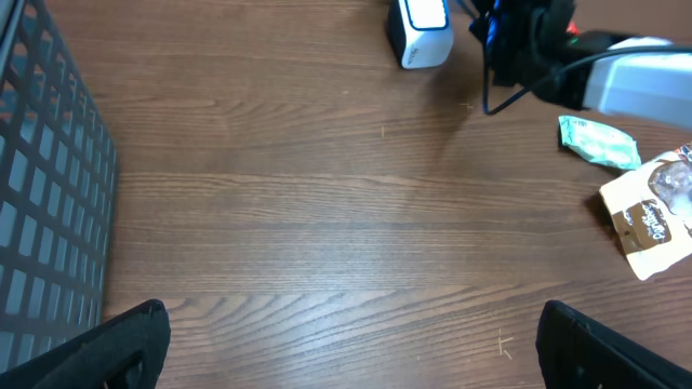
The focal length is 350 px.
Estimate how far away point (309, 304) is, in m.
0.42
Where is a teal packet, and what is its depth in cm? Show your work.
Location: (597, 141)
Opposite edges: (561, 134), (638, 153)
Size in pixels = √((638 - 561)² + (153 - 134)²) = 79 px
Actual size ≈ 12.6 cm
Distance from the camera = focal length × actual size / size in pixels = 350 × 12.6 / 79 = 55.8 cm
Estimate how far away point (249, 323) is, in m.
0.40
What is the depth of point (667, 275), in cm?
53.4
